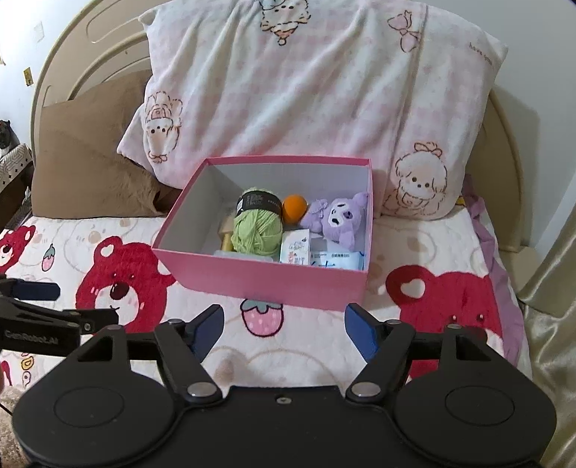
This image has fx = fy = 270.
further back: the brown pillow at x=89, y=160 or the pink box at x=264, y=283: brown pillow
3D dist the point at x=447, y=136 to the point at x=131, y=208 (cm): 61.9
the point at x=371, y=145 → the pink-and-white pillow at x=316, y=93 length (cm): 12.1
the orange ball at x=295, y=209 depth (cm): 45.0
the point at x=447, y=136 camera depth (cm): 37.3
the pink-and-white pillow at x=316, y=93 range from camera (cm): 40.0
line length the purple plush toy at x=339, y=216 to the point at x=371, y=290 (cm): 12.5
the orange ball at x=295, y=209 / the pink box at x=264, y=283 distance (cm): 15.0
